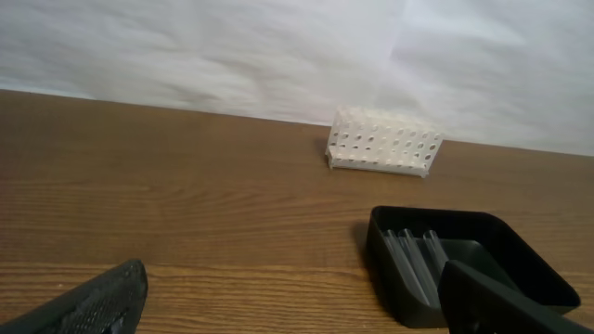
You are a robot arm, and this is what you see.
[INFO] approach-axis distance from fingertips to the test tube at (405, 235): 9.0 in
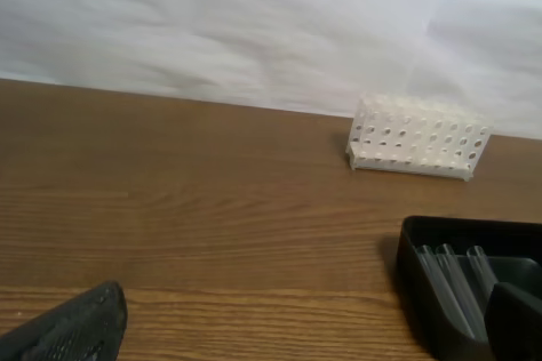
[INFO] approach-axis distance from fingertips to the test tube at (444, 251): 9.0 in
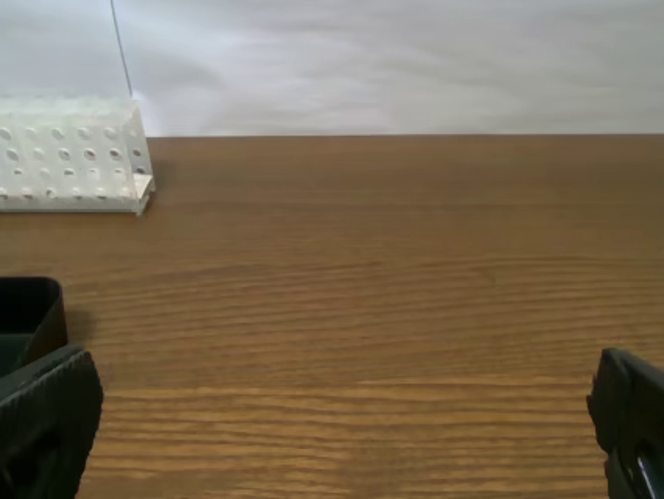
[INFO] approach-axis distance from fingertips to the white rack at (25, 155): 11.8 in
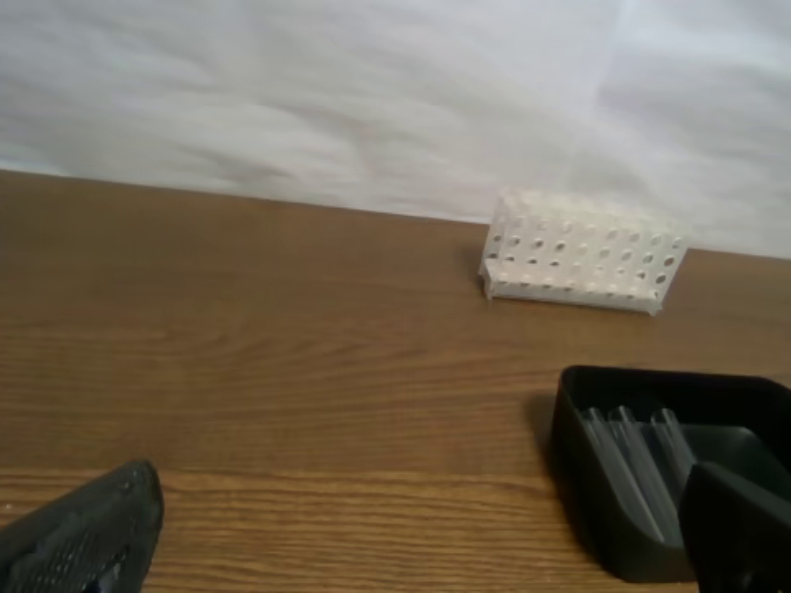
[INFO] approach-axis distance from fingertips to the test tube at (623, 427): 8.8 in
